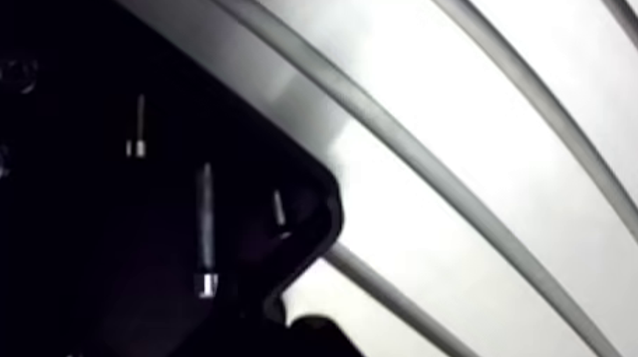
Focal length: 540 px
The distance from the camera to the point at (x=508, y=156) comes out to 7.8 in.
The point at (x=260, y=242) sits 7.9 in from the camera.
The z-distance from the camera to the point at (x=182, y=4) is 6.9 in.
Of the point at (x=547, y=62) and the point at (x=461, y=263), the camera is closer to the point at (x=547, y=62).
The depth of the point at (x=509, y=216) is 8.1 in.
The distance from the camera to the point at (x=430, y=326) is 9.1 in.
